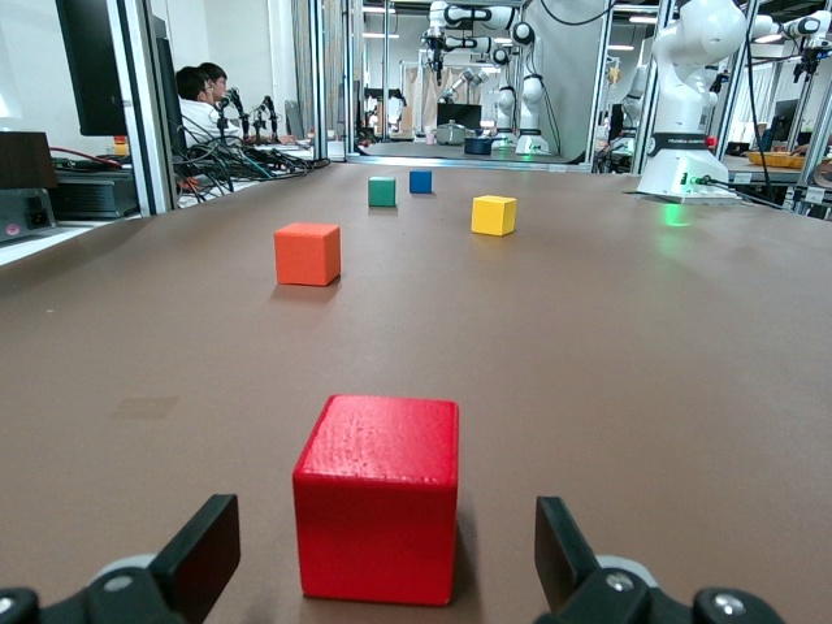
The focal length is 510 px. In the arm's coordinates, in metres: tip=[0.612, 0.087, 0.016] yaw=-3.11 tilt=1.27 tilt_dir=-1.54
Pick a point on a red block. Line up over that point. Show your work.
Red block: pixel (373, 477)
Spot straight below the gripper: (388, 508)
Offset right in the image ≈ -0.003 m
Offset up in the image ≈ -0.011 m (as if seen from straight overhead; perspective puts the point's pixel above the landing spot)
Image right, in the arm's axes = (cos(yaw), sin(yaw)) = (cos(-3.11), sin(-3.11)) = (-1.000, -0.032)
Image up, in the arm's axes = (-sin(yaw), cos(yaw)) = (0.032, -1.000)
Move = offset right × image right + offset up × image up = -0.003 × (-1.000, -0.032) + (-0.011) × (0.032, -1.000) = (0.003, 0.011) m
Target = tip + move = (0.612, 0.087) + (0.003, 0.011) = (0.615, 0.098) m
Length of the move = √(0.003² + 0.011²) = 0.011 m
Already lined up (within 0.02 m)? 0.011 < 0.02, so yes
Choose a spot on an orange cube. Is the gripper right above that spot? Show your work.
Orange cube: pixel (307, 247)
Spot straight below the gripper: (388, 508)
Offset right in the image ≈ -0.092 m
Offset up in the image ≈ 0.318 m
Image right, in the arm's axes = (cos(yaw), sin(yaw)) = (cos(-3.11), sin(-3.11)) = (-1.000, -0.032)
Image up, in the arm's axes = (-sin(yaw), cos(yaw)) = (0.032, -1.000)
Move = offset right × image right + offset up × image up = -0.092 × (-1.000, -0.032) + 0.318 × (0.032, -1.000) = (0.102, -0.315) m
Target = tip + move = (0.612, 0.087) + (0.102, -0.315) = (0.714, -0.228) m
Length of the move = √(0.102² + (-0.315)²) = 0.331 m
Lined up (within 0.02 m)? 0.331 ≥ 0.02, so no
